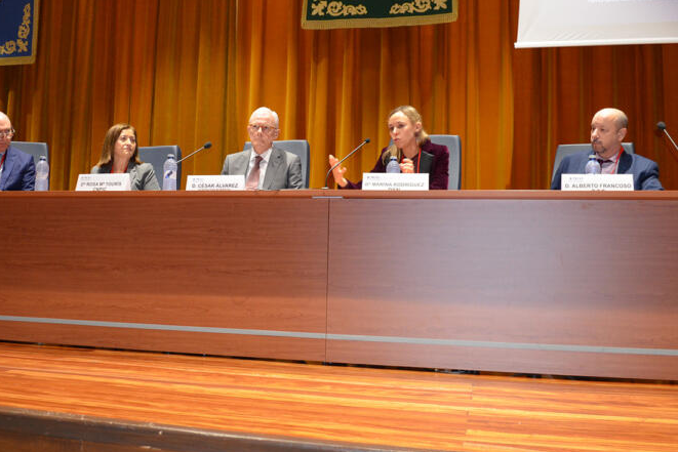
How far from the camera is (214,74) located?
4438 mm

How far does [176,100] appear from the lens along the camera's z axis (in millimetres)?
4535

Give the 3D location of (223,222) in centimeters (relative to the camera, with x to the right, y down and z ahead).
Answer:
(-37, -1, 209)

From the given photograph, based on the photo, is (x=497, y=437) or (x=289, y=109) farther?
(x=289, y=109)

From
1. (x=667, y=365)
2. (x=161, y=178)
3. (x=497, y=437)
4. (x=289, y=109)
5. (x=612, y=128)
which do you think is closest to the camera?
(x=497, y=437)

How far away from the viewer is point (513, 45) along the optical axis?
159 inches

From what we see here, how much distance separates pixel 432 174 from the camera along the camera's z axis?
9.86ft

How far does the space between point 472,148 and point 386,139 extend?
53 cm

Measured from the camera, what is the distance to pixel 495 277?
1.94 meters

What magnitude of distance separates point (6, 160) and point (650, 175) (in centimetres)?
292

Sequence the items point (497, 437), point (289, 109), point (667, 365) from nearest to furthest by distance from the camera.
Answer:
point (497, 437) < point (667, 365) < point (289, 109)

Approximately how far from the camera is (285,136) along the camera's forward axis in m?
4.33

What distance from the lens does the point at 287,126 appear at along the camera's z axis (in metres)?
4.32

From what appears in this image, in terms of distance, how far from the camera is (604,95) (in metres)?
3.93

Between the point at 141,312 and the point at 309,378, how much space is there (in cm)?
64

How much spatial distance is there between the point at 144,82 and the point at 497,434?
3.93m

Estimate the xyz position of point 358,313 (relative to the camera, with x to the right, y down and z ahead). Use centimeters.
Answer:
(6, 26, 200)

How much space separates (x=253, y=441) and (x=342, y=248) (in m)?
0.93

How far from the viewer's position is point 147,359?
2.04m

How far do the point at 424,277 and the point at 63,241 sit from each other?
1.20 metres

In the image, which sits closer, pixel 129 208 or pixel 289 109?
pixel 129 208

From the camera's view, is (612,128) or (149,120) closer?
(612,128)

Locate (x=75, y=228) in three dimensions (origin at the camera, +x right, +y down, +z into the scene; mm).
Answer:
(-886, 7, 2188)
